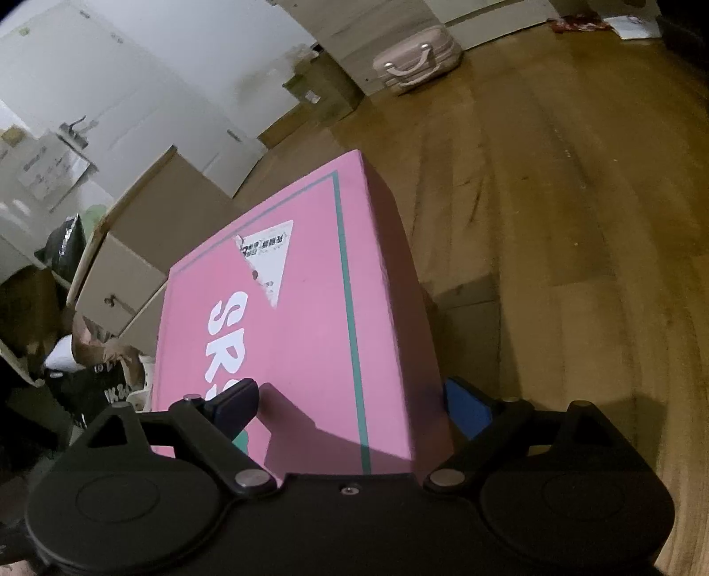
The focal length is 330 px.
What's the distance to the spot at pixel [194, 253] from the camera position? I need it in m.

approx. 0.233 meters

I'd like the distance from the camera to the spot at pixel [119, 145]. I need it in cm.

approx. 111.4 centimeters

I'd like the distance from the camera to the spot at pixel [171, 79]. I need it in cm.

approx. 130.8 centimeters

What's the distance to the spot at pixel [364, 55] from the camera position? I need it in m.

approx. 0.984 meters

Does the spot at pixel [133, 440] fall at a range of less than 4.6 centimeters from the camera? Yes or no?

no

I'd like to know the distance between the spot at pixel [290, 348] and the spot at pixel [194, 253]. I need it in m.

approx. 0.141 meters

